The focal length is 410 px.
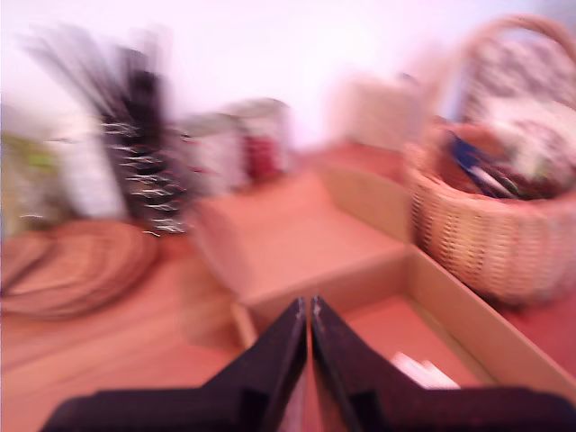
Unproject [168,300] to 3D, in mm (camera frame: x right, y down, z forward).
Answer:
(-150, 95, 488)

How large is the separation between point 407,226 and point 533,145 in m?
0.15

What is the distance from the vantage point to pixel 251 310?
394 millimetres

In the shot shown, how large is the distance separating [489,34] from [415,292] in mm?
269

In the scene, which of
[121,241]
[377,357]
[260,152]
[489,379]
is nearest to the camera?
[377,357]

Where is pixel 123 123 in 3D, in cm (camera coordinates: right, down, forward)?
(-24.2, -13.8, 58.0)

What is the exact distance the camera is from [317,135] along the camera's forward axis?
2.786 ft

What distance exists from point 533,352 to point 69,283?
1.536 feet

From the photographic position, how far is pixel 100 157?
57.1 cm

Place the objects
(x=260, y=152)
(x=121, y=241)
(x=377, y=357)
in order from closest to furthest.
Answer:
(x=377, y=357) < (x=121, y=241) < (x=260, y=152)

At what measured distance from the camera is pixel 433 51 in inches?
34.58

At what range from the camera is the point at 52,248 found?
525mm

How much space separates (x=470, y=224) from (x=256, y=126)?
0.40 m

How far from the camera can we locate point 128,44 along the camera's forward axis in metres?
0.62

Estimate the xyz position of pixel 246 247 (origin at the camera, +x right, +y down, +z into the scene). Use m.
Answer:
(-0.057, 0.032, 0.481)

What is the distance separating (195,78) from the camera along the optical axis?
2.261 feet

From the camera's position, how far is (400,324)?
0.42 m

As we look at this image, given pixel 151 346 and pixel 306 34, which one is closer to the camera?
pixel 151 346

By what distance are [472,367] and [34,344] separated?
1.480 feet

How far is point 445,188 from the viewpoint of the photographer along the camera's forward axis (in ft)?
1.37

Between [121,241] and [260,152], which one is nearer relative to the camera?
[121,241]

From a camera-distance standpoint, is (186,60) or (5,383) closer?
(5,383)

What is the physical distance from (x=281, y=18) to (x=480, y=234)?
512 millimetres
